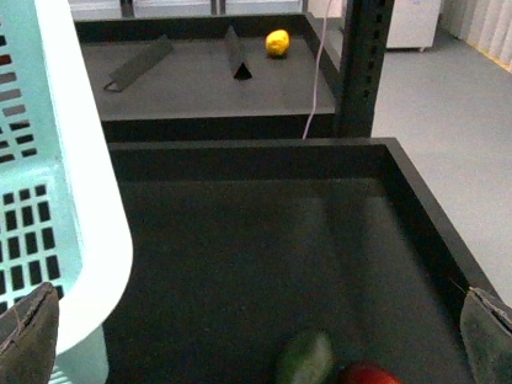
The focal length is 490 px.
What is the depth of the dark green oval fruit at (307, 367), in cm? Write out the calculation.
True span ≈ 5.9 cm
Endpoints: (276, 367), (332, 367)
Span in the image = 332 - 276 = 56 px
Distance from the camera = focal length · true span / span in the image = 490 · 5.9 / 56 = 51.6 cm
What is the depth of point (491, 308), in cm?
9.0
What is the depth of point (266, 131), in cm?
95.1
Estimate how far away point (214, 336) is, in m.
0.591
